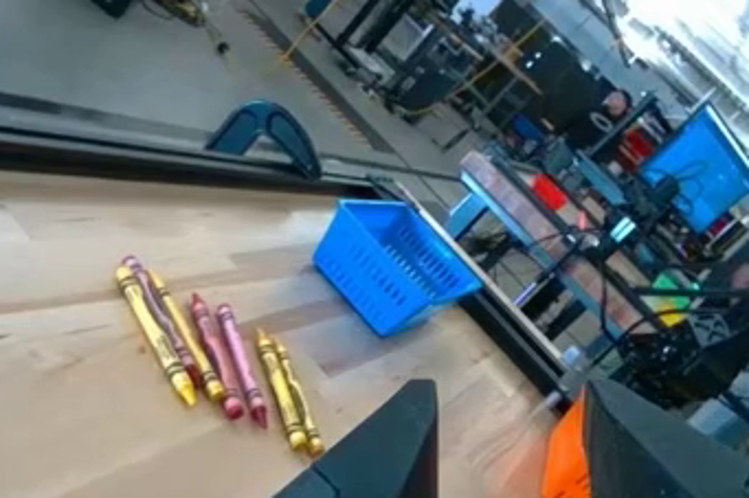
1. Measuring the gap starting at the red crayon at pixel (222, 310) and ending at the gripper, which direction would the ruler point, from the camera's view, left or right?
right
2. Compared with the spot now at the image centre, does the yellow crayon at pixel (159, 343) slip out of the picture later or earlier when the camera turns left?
later
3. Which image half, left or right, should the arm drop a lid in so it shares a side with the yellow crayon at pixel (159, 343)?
left
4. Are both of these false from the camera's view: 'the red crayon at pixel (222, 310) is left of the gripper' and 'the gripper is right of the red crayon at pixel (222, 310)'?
no
